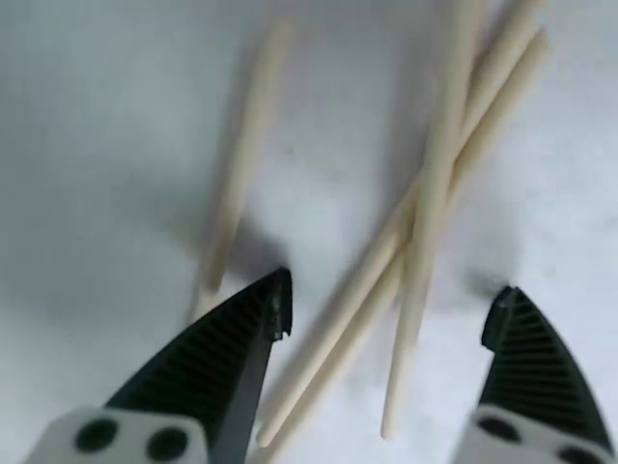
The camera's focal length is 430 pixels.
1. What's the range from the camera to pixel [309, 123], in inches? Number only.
4.0
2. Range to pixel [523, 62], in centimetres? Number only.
9.4
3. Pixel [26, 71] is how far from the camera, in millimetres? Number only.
100
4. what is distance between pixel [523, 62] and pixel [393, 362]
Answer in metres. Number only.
0.088
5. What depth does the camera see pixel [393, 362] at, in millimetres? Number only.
133
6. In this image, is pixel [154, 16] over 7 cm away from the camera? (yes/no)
yes
